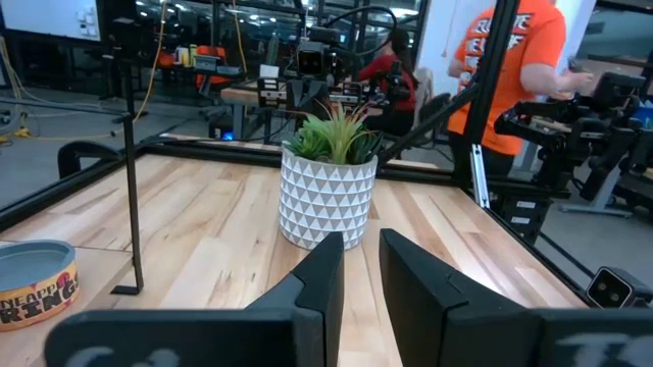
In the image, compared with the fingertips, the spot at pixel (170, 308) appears lower.
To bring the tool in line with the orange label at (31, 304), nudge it left.
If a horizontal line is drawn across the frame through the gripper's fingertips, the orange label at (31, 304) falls below it.
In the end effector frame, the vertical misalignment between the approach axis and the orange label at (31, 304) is 9.6 cm down.
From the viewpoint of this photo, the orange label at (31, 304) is 22.3 cm away.
